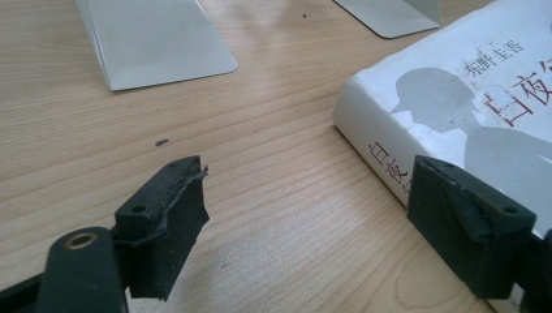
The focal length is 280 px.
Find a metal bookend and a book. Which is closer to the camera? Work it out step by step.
Metal bookend: at (155, 41), depth ≈ 20.6 cm
Book: at (449, 103), depth ≈ 14.8 cm
Compare the depths: 14.8 < 20.6
Answer: book
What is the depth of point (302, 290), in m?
0.124
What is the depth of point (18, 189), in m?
0.129
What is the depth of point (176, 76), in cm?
18.8
